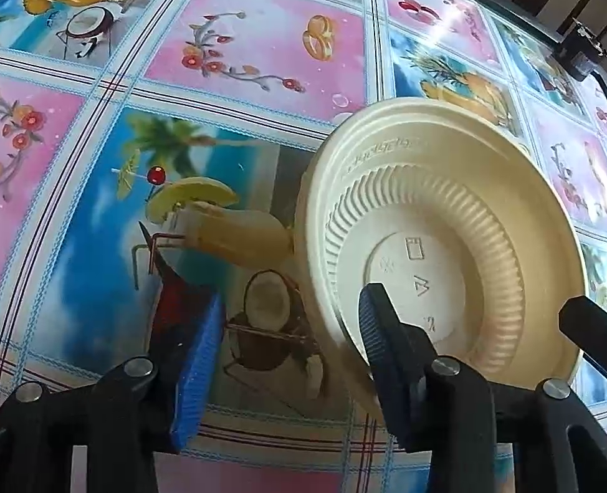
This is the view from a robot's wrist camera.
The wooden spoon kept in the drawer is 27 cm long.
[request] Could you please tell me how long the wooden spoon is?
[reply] 27 cm
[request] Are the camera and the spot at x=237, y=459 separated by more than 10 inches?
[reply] no
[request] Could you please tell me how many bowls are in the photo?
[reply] Just one
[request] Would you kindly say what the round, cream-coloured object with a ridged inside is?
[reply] A disposable bowl
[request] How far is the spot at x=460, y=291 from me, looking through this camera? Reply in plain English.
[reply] Looks like 7.1 inches.
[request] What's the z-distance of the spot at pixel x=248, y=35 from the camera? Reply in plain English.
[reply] I'd estimate 8.3 inches.
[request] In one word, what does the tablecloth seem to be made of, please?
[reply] Plastic
